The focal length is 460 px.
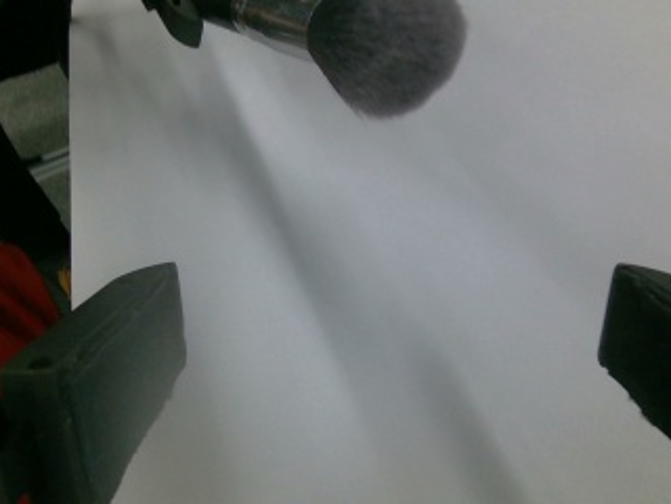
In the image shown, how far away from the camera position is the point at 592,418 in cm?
15.6

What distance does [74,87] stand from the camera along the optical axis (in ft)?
1.022

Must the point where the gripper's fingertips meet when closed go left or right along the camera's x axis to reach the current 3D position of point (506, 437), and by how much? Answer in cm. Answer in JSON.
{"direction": "right", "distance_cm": 4.8}

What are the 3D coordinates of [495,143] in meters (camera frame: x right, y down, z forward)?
(0.081, -0.054, 0.227)

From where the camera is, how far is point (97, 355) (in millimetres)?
64

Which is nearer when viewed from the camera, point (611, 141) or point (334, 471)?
point (334, 471)

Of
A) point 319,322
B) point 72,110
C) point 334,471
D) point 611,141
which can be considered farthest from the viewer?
point 72,110

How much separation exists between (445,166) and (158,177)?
0.154 meters

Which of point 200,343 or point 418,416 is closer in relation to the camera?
point 418,416

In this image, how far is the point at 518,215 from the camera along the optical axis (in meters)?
0.203

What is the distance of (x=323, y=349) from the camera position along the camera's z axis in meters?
0.186

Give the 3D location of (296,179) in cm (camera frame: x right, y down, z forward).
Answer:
(-2.0, -3.7, 23.6)

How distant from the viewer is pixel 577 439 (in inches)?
6.05

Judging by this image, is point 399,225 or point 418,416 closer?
point 418,416

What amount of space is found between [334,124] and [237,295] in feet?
0.359

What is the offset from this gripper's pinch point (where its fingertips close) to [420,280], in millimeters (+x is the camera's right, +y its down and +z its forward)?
(24, 6, 83)

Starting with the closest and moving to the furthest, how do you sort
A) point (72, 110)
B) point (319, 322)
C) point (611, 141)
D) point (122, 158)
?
1. point (319, 322)
2. point (611, 141)
3. point (122, 158)
4. point (72, 110)

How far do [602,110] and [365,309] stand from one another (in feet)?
0.527

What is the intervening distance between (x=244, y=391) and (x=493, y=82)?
0.205 meters

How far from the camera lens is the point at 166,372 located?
0.086m

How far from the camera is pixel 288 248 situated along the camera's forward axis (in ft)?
0.704

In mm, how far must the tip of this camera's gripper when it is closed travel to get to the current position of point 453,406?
81

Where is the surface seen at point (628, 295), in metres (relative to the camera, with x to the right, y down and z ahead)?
(0.055, 0.008, 0.084)

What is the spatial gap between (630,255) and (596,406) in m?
0.067

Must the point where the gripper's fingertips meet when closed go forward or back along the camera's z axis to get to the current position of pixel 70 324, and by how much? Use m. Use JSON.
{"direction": "back", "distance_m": 0.042}

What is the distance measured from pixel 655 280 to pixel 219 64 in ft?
0.936

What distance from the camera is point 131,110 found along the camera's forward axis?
28.8cm
